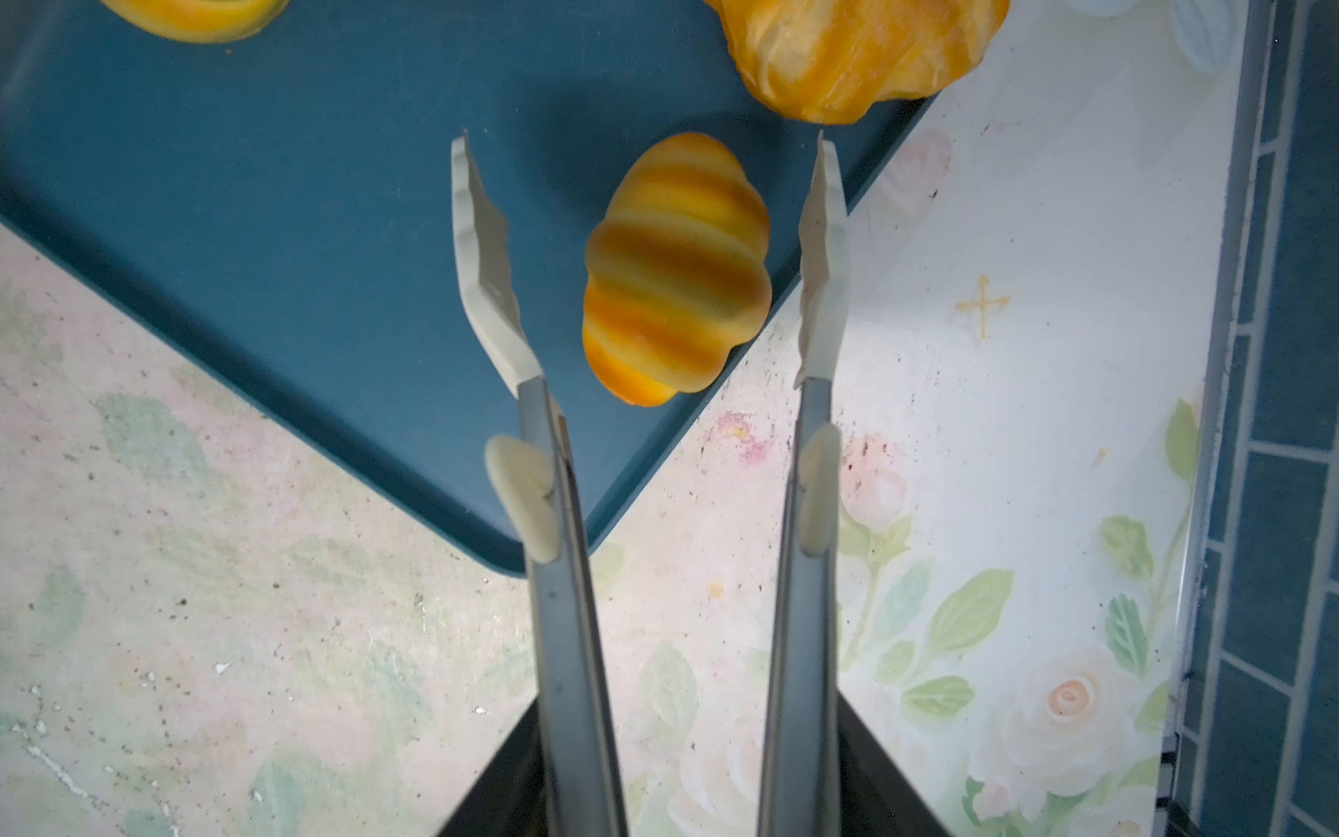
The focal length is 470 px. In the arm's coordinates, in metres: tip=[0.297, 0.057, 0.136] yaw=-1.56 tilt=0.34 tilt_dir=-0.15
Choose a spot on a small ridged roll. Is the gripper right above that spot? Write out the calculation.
Small ridged roll: pixel (674, 267)
Where the gripper would land: (661, 517)
Error right in the image ≈ 0.004 m
Error up in the image ≈ 0.093 m
Image right, in the arm's axes = (cos(yaw), sin(yaw)) = (cos(-1.56), sin(-1.56)) = (0.011, -1.000)
Image up, in the arm's axes = (-sin(yaw), cos(yaw)) = (1.000, 0.011)
Move = error right × image right + error up × image up = 0.004 × (0.011, -1.000) + 0.093 × (1.000, 0.011) = (0.093, -0.003) m
Goal = tip + move = (0.297, 0.057) + (0.093, -0.003) = (0.390, 0.054) m
Distance to move = √(0.093² + (-0.003)²) = 0.093 m
Lined up (within 0.02 m)? 0.093 ≥ 0.02, so no
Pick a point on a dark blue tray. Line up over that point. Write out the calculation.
Dark blue tray: pixel (290, 217)
Where the gripper would land: (661, 517)
Error right in the image ≈ -0.142 m
Error up in the image ≈ 0.119 m
Image right, in the arm's axes = (cos(yaw), sin(yaw)) = (cos(-1.56), sin(-1.56)) = (0.011, -1.000)
Image up, in the arm's axes = (-sin(yaw), cos(yaw)) = (1.000, 0.011)
Move = error right × image right + error up × image up = -0.142 × (0.011, -1.000) + 0.119 × (1.000, 0.011) = (0.117, 0.143) m
Goal = tip + move = (0.297, 0.057) + (0.117, 0.143) = (0.414, 0.200) m
Distance to move = √(0.117² + 0.143²) = 0.185 m
Already lined up (within 0.02 m)? 0.185 ≥ 0.02, so no
